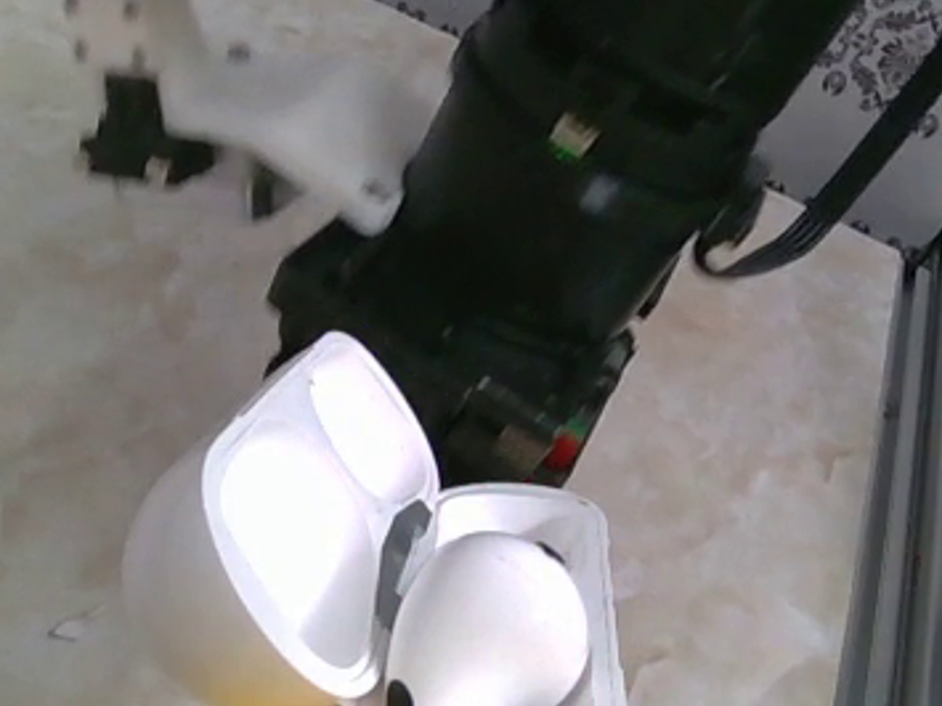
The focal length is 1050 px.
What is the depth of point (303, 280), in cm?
19.0
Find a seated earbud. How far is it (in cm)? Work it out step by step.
Location: (486, 656)
Edges: (391, 644), (587, 644)
Span in pixels = 587 - 391 = 196 px
Real span ≈ 1.5 cm
Distance from the camera = focal length · real span / span in pixels = 1050 · 1.5 / 196 = 8.0 cm
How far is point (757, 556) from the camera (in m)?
0.382
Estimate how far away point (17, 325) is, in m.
0.359
